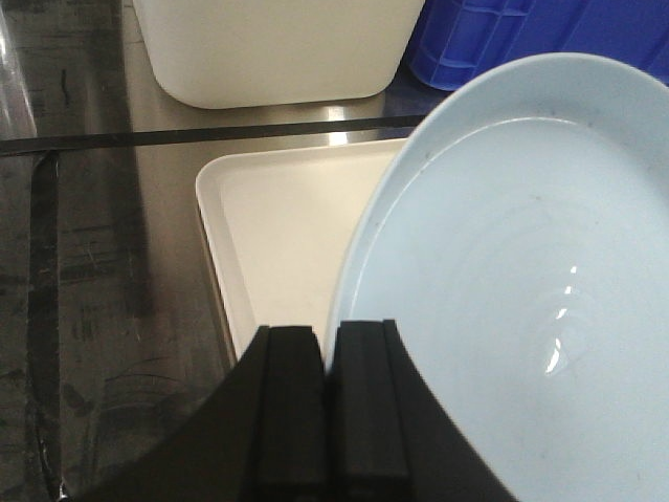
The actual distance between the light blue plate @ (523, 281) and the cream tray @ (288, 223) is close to 233 mm.
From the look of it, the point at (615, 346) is 180 mm from the camera.
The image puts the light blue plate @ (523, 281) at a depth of 170 mm.
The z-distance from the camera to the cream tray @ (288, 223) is 381 mm.
